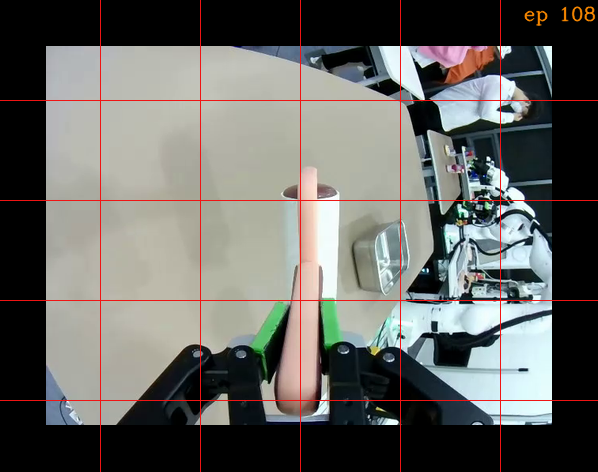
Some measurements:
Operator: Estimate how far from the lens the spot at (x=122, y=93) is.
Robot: 23.7cm.
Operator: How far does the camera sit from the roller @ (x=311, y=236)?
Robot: 17.8cm.
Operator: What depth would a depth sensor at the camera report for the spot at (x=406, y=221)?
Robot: 83.3cm.
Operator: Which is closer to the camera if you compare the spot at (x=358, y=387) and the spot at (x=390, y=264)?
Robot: The spot at (x=358, y=387).
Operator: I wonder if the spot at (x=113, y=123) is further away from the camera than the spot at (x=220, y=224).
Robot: No.
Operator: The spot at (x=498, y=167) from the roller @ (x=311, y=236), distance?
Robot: 503.4cm.
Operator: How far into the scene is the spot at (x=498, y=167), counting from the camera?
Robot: 381.1cm.
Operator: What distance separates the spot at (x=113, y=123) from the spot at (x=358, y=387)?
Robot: 30.3cm.
